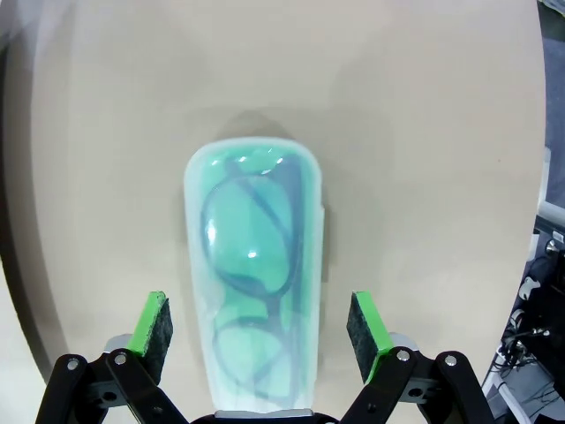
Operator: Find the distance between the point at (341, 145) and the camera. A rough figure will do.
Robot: Approximately 15 cm
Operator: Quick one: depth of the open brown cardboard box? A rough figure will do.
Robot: Not visible
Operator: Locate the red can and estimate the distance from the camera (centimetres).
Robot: No red can in this image
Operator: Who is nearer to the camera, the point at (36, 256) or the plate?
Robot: No plate in view
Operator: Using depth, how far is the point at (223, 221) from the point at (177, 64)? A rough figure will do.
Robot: Approximately 8 cm
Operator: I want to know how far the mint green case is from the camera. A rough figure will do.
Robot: Approximately 15 cm
